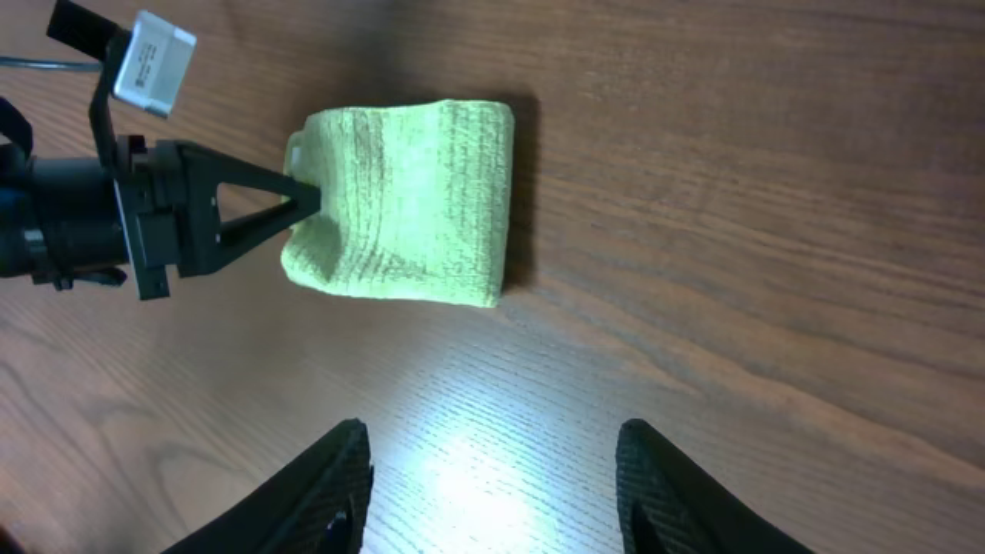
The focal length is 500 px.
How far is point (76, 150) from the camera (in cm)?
48.7
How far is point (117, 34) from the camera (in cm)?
22.1
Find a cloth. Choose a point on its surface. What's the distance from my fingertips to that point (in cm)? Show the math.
Where the fingertips would meet: at (486, 458), depth ≈ 9.5 cm
Cloth: at (408, 166), depth ≈ 28.9 cm
Ahead = object depth - fingertip depth = 28.9 - 9.5 = 19.4 cm
Right of the fingertips ≈ -4.5 cm
Down from the fingertips ≈ -9.7 cm
Straight-line distance = sqrt(ahead^2 + right^2 + down^2) = sqrt(19.4^2 + (-4.5)^2 + (-9.7)^2) = 22.2 cm
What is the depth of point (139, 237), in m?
0.24
